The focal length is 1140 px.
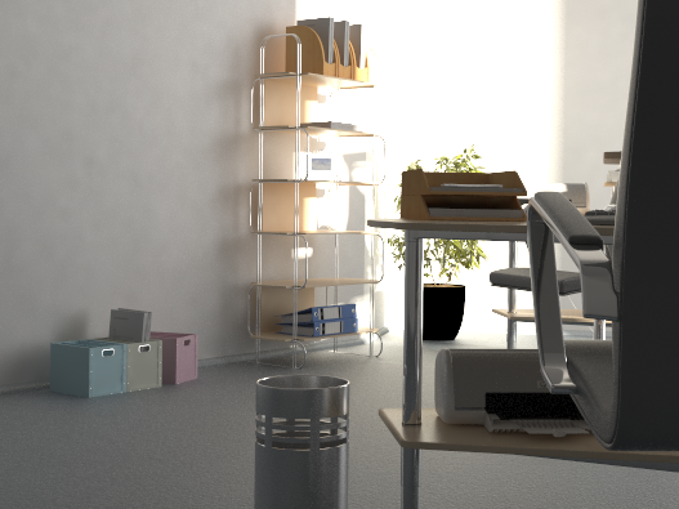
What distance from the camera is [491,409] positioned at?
2547mm

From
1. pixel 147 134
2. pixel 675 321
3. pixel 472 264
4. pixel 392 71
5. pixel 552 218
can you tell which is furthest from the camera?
pixel 392 71

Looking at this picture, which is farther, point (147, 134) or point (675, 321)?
point (147, 134)

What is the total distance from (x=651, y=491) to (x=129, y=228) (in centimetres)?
276

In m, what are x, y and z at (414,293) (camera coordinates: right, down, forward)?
(0.16, 0.08, 2.51)

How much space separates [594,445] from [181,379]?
284cm

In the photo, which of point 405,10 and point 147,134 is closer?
point 147,134

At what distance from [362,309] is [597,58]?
2104 millimetres

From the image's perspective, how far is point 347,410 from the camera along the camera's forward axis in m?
2.54

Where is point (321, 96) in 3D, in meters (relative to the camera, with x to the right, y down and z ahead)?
(-0.09, -0.84, 6.01)

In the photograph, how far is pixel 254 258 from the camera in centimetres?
568

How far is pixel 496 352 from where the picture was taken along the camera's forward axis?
258 cm

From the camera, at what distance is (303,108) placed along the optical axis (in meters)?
5.80

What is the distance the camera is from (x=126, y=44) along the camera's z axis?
501cm

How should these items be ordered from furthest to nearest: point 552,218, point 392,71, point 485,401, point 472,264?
point 392,71 > point 472,264 > point 485,401 > point 552,218

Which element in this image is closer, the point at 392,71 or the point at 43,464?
the point at 43,464

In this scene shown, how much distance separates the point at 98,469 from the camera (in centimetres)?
331

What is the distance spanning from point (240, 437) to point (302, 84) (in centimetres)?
246

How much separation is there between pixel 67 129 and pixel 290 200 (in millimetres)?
1331

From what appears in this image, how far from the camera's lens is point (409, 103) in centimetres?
706

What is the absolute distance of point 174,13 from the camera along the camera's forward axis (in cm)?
522

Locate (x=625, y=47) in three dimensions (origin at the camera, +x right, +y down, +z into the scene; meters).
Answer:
(1.72, -1.25, 6.75)

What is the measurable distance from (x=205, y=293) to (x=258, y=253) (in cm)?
32
